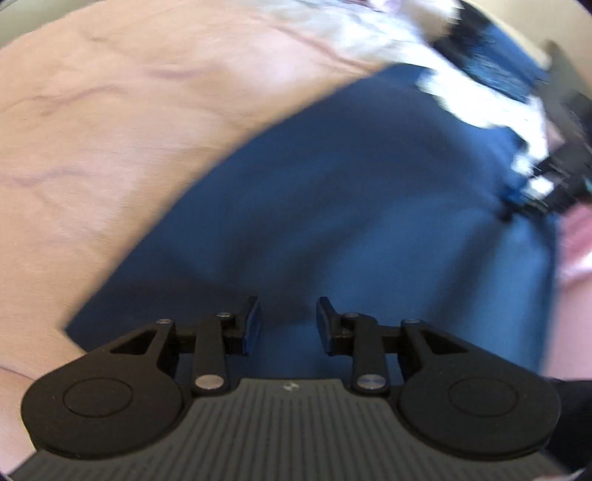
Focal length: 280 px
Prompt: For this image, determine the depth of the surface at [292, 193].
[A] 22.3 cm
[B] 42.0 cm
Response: A

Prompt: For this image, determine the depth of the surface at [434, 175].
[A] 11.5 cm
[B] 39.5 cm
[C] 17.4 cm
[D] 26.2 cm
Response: D

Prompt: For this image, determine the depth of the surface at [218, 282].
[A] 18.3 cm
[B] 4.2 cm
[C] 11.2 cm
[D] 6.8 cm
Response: A

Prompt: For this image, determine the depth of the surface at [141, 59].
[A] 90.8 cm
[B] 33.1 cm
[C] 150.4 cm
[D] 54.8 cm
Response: B

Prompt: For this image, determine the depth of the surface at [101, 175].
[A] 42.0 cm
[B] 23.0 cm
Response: B

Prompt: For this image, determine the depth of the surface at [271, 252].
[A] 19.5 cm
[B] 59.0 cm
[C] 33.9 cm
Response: A

